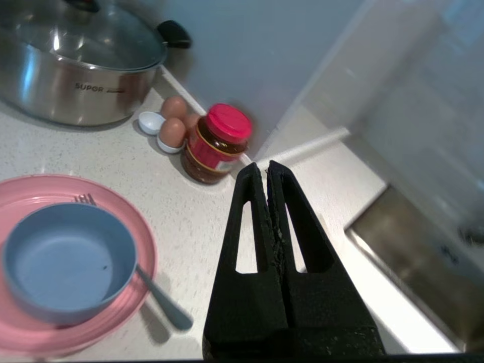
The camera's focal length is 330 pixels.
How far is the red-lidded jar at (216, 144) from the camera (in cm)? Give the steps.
Real size ≈ 8.0 cm
Edge pixels: (193, 129), (238, 159)
Apparent size = √((238 - 193)² + (159 - 129)²) = 54 px
Distance from the camera = focal length × real size / apparent size = 330 × 8.0 / 54 = 48.9 cm
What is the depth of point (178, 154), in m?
0.562
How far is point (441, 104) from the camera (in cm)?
93.5
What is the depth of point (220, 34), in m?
0.548
